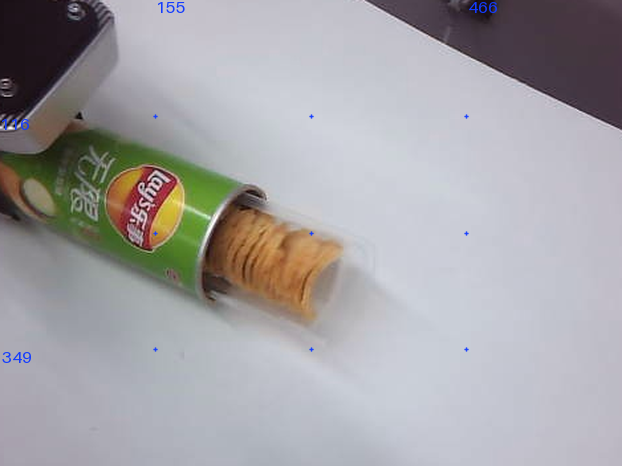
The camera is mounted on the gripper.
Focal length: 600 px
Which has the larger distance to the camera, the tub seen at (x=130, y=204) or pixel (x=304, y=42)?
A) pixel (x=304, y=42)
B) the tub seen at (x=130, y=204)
A)
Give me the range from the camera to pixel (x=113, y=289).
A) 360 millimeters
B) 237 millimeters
A)
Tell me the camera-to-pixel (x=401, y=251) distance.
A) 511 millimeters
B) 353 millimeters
B)
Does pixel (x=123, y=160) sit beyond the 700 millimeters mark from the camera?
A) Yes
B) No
B)
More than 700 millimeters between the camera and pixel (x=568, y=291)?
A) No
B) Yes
A)
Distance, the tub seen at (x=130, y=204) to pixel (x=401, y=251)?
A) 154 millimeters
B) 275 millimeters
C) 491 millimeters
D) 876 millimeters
A)
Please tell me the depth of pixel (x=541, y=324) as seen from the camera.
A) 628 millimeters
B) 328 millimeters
B)
